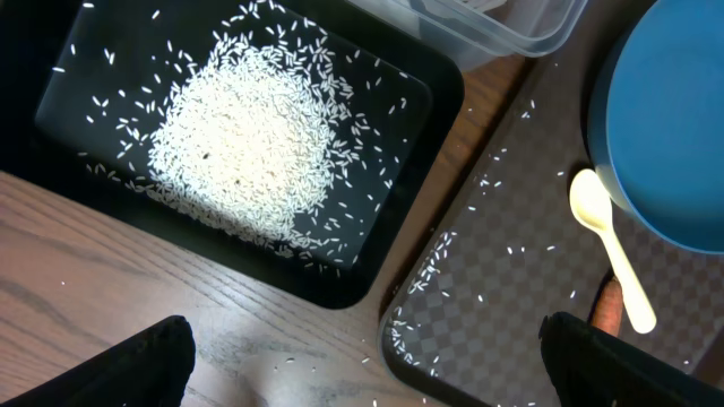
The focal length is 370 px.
To measure how far the yellow spoon at (592,208) is from the gripper, holding the tape's zero end at the gripper, which way would the tape run as seen from the camera, right or left? right
Is there more horizontal room between the yellow spoon at (592,208) and the right edge of the photo than between it and the left edge? no
